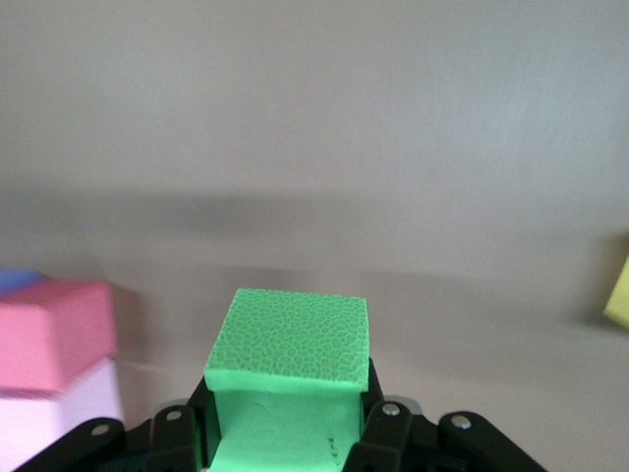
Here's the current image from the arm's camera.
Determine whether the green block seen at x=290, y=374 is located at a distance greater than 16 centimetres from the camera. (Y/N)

N

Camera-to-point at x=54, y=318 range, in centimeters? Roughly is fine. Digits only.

25

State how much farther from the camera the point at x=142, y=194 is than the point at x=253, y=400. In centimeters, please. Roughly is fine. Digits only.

16

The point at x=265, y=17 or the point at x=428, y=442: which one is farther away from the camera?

point at x=265, y=17

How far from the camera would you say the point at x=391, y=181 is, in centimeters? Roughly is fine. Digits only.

26

